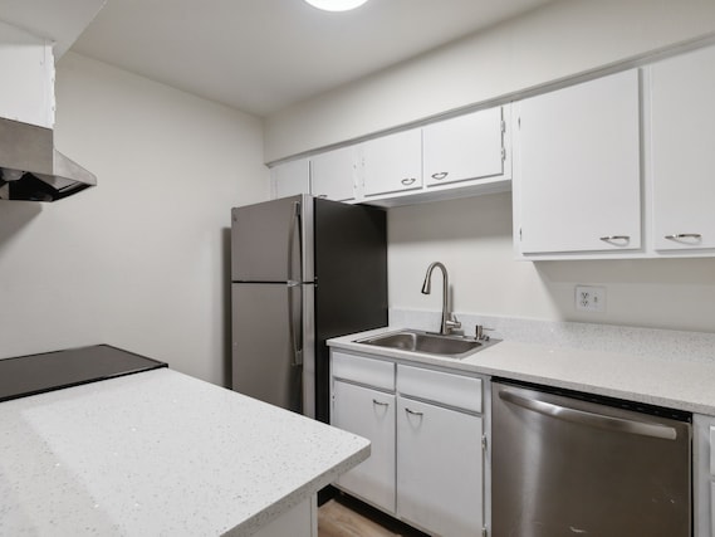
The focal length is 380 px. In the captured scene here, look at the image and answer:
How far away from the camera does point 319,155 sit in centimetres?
255

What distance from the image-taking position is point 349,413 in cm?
202

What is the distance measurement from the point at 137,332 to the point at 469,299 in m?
1.93

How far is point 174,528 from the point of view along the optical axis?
600 mm

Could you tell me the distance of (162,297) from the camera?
7.67 ft

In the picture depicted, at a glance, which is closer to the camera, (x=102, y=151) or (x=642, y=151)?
(x=642, y=151)

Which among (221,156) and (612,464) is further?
(221,156)

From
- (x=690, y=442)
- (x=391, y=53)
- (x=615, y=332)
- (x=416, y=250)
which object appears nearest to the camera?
(x=690, y=442)

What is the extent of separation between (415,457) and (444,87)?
5.96 feet

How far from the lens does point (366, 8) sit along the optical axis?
1.70 m

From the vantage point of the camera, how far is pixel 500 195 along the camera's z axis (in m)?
2.08

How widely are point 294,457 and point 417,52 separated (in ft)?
6.66

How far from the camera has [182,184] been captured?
2459mm

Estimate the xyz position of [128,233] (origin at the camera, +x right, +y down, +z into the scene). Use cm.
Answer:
(-132, -20, 221)

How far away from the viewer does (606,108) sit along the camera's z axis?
4.99ft

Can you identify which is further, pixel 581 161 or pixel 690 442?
pixel 581 161

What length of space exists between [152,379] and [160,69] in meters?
1.80

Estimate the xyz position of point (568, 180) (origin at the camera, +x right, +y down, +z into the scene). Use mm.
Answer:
(893, -372, 1606)

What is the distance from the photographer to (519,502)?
143cm

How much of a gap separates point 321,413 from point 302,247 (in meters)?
0.92

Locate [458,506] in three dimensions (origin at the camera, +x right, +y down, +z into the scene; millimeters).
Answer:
(425, 1004, 1609)

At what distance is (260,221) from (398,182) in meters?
0.85

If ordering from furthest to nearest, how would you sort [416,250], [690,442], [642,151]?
[416,250], [642,151], [690,442]
